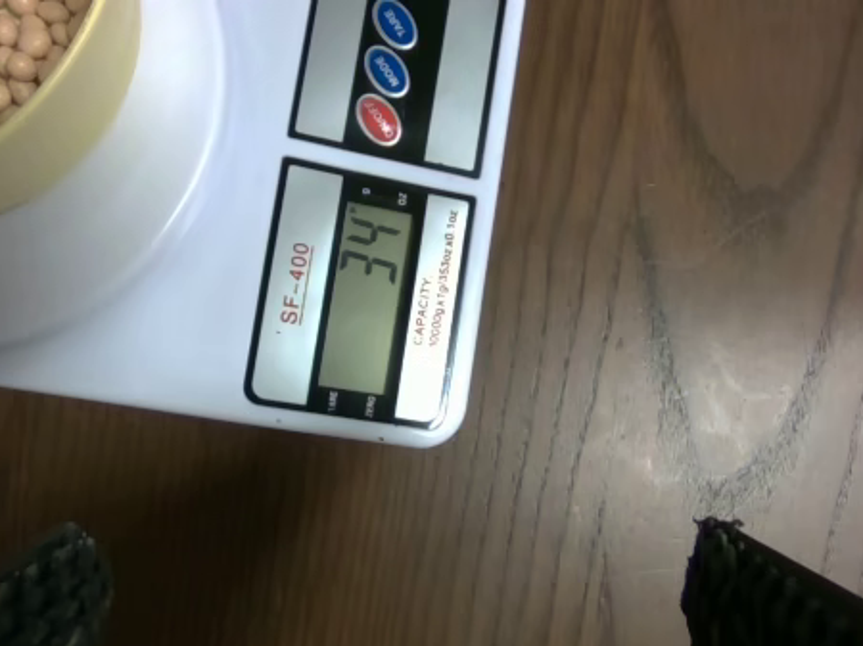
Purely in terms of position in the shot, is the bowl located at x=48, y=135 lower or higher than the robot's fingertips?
Higher
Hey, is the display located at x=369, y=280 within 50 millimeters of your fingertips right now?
No
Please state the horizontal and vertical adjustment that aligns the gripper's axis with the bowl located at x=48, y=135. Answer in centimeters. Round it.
Left: 7 centimeters, then up: 6 centimeters
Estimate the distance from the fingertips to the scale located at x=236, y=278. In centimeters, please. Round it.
~10 centimeters
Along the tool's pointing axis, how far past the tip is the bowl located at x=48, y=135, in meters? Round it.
~0.05 meters
